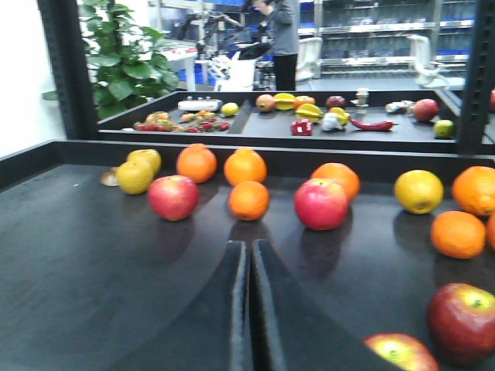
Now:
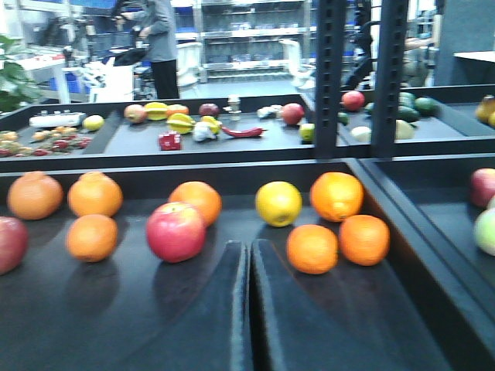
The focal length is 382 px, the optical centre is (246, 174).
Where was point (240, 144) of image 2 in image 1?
[369, 136]
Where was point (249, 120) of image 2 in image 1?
[376, 114]
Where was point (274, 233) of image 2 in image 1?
[411, 219]
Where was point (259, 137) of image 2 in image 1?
[388, 130]
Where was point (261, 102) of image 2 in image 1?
[390, 97]
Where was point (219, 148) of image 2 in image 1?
[348, 137]
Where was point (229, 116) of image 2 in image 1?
[355, 109]
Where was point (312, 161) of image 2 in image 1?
[453, 156]
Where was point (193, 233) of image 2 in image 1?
[339, 206]
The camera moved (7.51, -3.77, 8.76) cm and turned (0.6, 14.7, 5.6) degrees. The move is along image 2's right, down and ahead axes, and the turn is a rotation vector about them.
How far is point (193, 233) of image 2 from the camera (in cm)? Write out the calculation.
In image 1: (339, 206)
Lens distortion: small
With the camera's turn undone = (339, 206) rotated by (-0.6, -14.7, -5.6) degrees = (242, 205)
Disparity in x = 242 - 193 = 49 px
Pixels from centre = 242 - 246 = -4 px
Depth = (focal length × move right - pixels from centre × move ahead) / disparity = (382 × 7.51 - (-4) × 8.76) / 49 = (2868.82 - (-35.04)) / 49 = 2903.86 / 49 = 59.3 cm
